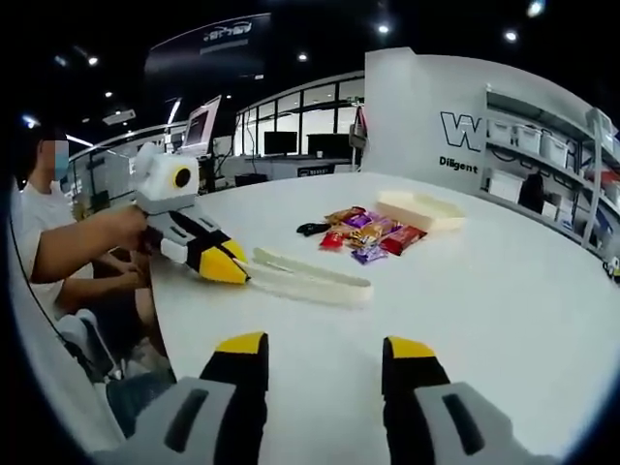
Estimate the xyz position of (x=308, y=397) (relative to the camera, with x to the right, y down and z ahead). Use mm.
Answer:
(-7, 91, 96)

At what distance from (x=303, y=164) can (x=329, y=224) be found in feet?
6.79

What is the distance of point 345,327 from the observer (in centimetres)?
14.9

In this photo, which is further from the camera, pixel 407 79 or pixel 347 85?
pixel 347 85

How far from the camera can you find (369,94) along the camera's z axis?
2.21 m

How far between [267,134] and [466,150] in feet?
8.46

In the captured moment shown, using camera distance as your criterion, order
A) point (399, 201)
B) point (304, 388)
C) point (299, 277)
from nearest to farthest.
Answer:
1. point (304, 388)
2. point (299, 277)
3. point (399, 201)

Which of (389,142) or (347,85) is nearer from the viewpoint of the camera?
(389,142)

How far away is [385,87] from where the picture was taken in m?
2.05

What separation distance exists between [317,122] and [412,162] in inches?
88.57

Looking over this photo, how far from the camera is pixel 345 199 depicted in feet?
1.68

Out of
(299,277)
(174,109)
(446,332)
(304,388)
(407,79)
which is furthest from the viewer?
(174,109)

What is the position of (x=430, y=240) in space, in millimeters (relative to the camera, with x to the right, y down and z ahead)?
(181, -6, 301)

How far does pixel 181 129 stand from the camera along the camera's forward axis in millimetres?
3995

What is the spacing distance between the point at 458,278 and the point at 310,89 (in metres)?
4.57

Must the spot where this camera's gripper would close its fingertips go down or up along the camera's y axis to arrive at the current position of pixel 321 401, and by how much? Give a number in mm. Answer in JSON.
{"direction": "down", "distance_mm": 37}

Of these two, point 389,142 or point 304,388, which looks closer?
point 304,388

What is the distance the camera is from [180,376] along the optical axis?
0.09 meters

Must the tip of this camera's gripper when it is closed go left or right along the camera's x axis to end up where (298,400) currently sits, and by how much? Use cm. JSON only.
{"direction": "left", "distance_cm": 2.4}

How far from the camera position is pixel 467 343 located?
122 millimetres

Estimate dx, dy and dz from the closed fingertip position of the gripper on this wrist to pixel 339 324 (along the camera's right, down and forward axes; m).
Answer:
(0.004, 0.008, 0.025)

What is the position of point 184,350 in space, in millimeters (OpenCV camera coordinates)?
(-101, 79, 112)

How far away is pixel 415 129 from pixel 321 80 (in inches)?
93.36

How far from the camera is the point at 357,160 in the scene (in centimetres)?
263.7

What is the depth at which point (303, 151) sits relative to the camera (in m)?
4.04

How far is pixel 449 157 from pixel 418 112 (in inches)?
27.60

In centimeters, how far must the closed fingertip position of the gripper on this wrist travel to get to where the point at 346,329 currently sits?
2.4
